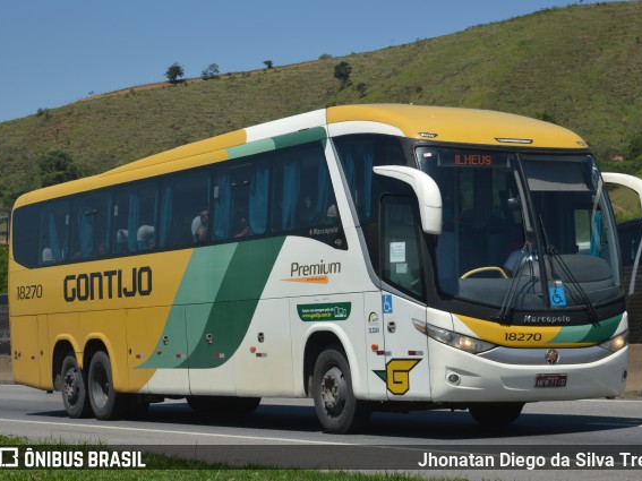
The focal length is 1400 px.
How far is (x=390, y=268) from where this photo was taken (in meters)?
15.3

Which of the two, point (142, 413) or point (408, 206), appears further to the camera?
point (142, 413)

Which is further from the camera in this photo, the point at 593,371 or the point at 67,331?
the point at 67,331

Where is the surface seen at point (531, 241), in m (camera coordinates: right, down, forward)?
(2.27, 0.01, 15.03)

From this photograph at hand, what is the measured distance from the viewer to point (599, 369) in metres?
15.1

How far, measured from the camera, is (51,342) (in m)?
23.6

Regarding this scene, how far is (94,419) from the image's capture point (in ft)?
73.6

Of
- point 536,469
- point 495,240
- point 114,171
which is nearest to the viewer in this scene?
point 536,469

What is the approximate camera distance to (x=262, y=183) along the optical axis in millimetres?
17916

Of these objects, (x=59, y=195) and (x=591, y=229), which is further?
(x=59, y=195)

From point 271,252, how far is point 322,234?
1318mm

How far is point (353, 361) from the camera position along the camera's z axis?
51.9 ft

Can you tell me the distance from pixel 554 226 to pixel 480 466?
385 cm

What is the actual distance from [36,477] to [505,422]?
7.09 metres

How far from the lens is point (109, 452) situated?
14.0 m

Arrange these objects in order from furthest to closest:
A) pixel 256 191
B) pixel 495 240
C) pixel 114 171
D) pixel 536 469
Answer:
pixel 114 171
pixel 256 191
pixel 495 240
pixel 536 469

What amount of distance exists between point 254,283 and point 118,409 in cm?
489

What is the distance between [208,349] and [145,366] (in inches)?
81.2

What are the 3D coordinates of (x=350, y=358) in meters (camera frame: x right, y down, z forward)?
(0.33, 1.34, 15.86)

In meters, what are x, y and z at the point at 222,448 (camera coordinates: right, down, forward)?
(-1.04, 2.21, 14.83)

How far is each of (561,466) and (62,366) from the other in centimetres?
1291

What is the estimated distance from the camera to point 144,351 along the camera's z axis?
20.9 meters

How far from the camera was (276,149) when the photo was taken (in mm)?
17663
